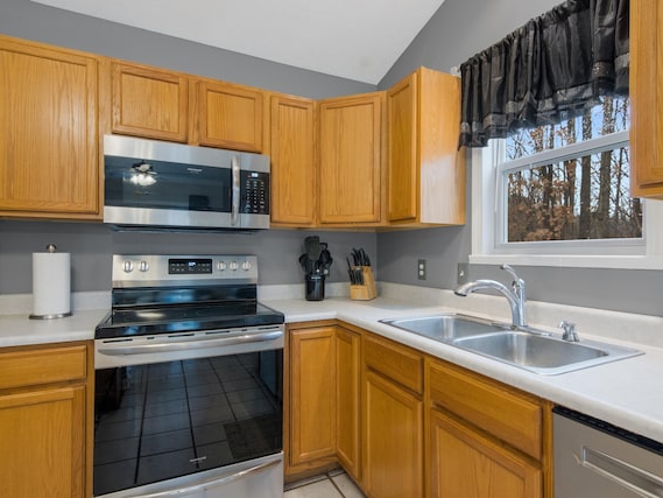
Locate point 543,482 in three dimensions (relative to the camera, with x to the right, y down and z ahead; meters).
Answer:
(0.54, 0.59, 0.91)

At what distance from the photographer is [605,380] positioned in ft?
2.97

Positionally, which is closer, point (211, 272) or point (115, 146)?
point (115, 146)

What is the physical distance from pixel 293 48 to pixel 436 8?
0.94 m

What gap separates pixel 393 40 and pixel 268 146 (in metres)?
1.16

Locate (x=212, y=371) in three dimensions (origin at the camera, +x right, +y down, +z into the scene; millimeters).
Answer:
(-544, 563, 1716)

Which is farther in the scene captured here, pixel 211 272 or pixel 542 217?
pixel 211 272

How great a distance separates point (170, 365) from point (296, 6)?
2091 mm

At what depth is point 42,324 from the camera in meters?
1.69

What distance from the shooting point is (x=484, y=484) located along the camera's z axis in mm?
1091

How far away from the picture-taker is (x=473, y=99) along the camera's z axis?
188cm

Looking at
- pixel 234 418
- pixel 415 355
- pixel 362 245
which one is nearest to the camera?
pixel 415 355

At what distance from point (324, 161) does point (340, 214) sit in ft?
1.16

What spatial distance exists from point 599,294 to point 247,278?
1869 millimetres

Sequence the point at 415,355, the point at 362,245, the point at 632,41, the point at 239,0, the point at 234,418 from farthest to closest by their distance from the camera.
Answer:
the point at 362,245
the point at 239,0
the point at 234,418
the point at 415,355
the point at 632,41

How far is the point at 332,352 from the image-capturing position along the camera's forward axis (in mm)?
2013

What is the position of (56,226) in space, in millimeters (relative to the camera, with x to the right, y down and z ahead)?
(-1492, -120, 2067)

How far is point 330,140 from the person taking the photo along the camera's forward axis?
7.56ft

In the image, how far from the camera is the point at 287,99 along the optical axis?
7.41ft

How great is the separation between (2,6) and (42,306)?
1.57m

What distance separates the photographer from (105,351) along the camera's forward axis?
1.55m

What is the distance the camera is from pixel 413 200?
1.94 metres

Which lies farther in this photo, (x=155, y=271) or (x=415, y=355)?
(x=155, y=271)
